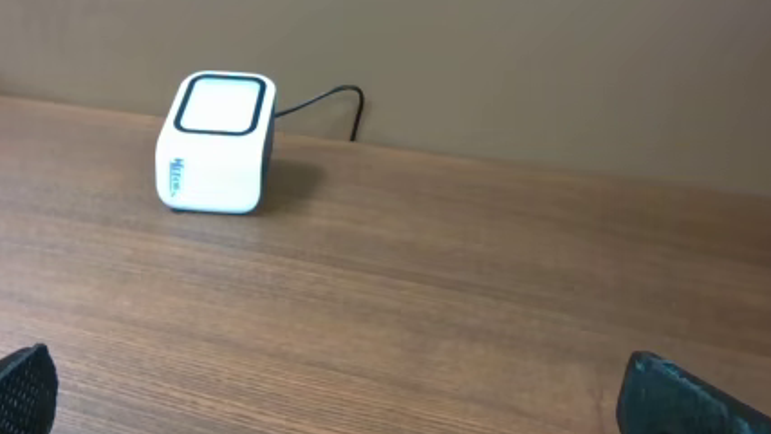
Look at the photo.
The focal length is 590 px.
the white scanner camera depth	48.2 cm
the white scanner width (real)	9.2 cm
